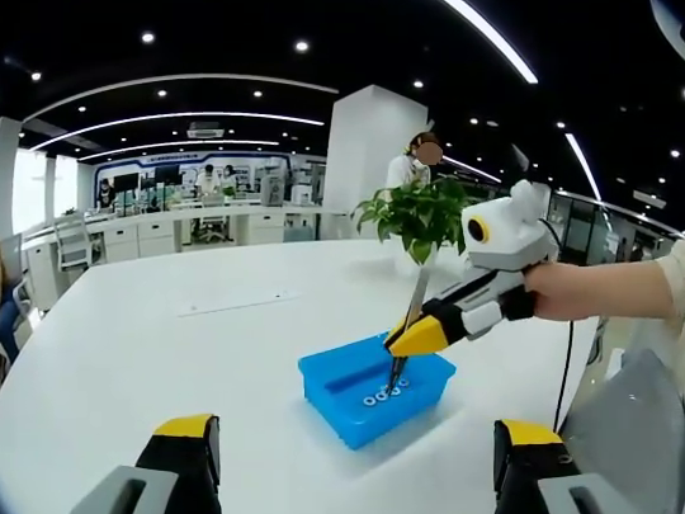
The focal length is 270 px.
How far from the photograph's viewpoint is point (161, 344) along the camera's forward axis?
0.367 m

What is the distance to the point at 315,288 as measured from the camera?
67.5 cm

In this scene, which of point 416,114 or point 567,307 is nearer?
point 567,307

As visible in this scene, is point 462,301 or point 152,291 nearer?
point 462,301

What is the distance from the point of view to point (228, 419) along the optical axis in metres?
0.248

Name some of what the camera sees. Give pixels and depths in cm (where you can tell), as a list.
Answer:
- washers [383, 397]
- container [332, 400]: 23.8 cm
- potted plant [423, 216]: 68.7 cm
- tweezers [417, 293]

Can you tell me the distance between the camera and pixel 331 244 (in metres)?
1.202

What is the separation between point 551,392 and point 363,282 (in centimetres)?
54.9

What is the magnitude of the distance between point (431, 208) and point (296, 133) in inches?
212.31

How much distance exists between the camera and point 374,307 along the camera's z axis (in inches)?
23.11

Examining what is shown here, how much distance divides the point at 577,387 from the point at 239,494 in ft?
1.748

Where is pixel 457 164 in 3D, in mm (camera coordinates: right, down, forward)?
(2275, -1944, 4858)

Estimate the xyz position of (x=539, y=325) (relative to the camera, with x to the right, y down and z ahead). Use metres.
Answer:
(0.503, 0.161, 0.531)

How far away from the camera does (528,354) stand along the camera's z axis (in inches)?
16.02

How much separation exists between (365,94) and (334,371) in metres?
3.343

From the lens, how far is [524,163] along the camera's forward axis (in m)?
1.763

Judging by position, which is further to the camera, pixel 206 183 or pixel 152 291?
pixel 206 183

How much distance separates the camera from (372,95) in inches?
109.33
